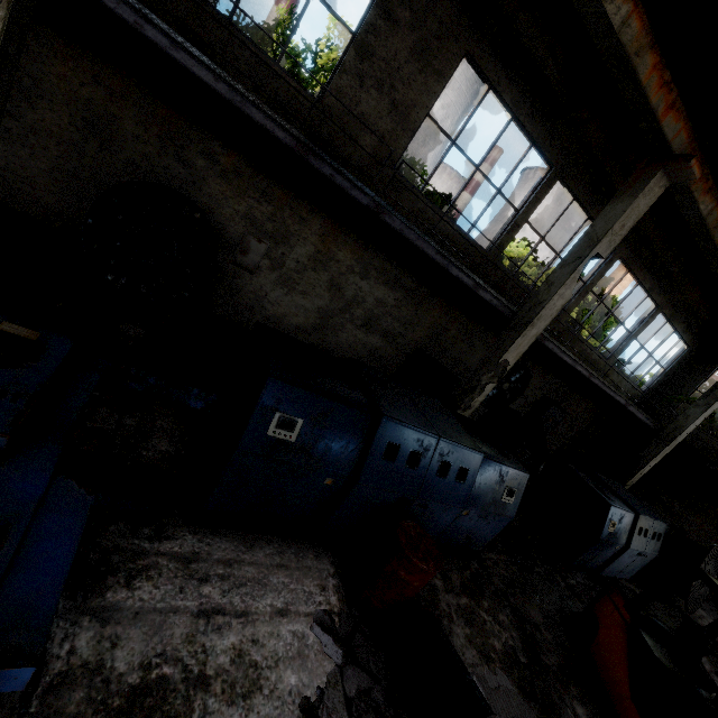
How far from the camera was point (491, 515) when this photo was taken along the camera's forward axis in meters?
5.97

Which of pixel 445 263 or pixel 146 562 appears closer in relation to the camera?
pixel 146 562

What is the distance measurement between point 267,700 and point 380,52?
9662mm

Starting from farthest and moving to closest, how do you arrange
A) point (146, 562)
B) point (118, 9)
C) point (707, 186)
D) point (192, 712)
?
1. point (707, 186)
2. point (118, 9)
3. point (146, 562)
4. point (192, 712)

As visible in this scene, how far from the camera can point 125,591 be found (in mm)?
2977

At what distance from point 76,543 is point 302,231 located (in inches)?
296

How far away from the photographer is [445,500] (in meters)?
5.16

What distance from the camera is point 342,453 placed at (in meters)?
4.25

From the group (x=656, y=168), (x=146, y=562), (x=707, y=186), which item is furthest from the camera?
(x=707, y=186)

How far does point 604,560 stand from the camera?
9.02 meters

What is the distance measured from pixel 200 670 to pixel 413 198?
8888 millimetres

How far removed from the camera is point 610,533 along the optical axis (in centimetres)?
841

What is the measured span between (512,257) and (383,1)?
14.8m

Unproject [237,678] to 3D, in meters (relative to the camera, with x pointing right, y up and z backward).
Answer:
(-1.00, -2.61, -2.94)

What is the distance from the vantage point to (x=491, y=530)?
624 cm

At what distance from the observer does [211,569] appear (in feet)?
11.6

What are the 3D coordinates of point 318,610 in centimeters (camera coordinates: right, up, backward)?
(-44, -269, -384)

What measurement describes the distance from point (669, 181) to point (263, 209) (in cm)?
805

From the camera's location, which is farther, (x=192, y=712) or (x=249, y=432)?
(x=249, y=432)

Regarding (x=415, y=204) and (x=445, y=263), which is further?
(x=415, y=204)

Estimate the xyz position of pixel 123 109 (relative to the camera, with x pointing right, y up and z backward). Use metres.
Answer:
(-4.06, 4.31, -6.20)

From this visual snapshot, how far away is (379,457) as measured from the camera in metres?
4.43

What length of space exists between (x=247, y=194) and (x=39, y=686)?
7.54 m
